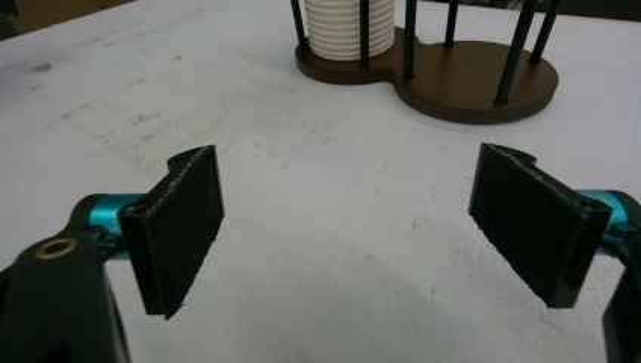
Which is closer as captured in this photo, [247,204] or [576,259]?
[576,259]

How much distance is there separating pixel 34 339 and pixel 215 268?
103 millimetres

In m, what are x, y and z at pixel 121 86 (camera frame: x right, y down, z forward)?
(-0.182, -0.086, 0.300)

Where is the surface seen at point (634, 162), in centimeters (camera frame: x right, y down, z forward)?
(15.8, -0.9, 16.4)

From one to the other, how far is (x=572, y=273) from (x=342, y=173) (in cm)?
12.1

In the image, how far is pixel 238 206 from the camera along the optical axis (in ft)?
0.566

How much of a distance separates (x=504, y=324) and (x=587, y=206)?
0.221 ft

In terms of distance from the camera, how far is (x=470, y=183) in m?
0.166

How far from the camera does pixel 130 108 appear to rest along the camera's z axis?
0.874ft

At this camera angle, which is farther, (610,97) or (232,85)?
(232,85)

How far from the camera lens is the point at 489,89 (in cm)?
21.0

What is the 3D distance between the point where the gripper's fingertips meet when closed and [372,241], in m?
0.044

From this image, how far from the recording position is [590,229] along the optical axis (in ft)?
0.222

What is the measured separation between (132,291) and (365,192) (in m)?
0.116

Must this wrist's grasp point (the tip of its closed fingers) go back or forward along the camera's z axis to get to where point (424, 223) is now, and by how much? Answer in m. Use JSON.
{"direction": "forward", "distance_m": 0.040}

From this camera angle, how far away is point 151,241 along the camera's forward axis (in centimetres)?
7.0

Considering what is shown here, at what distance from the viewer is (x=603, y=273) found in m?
0.126

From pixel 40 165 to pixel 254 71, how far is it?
173 millimetres

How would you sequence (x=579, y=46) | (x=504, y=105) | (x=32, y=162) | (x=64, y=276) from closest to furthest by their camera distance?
(x=64, y=276) → (x=504, y=105) → (x=32, y=162) → (x=579, y=46)

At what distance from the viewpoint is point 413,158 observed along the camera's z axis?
0.607ft

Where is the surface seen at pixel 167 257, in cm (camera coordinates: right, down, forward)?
(-3.5, 1.8, 7.5)

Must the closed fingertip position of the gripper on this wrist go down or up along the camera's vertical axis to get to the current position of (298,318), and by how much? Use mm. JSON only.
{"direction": "down", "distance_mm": 46}

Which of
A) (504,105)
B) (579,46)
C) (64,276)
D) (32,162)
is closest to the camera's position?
(64,276)

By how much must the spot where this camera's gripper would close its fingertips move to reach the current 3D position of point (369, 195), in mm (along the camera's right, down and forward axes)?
(16, 1, 56)

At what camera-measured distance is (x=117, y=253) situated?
7.5cm

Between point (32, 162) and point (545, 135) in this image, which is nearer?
point (545, 135)

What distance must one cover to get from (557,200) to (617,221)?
0.014m
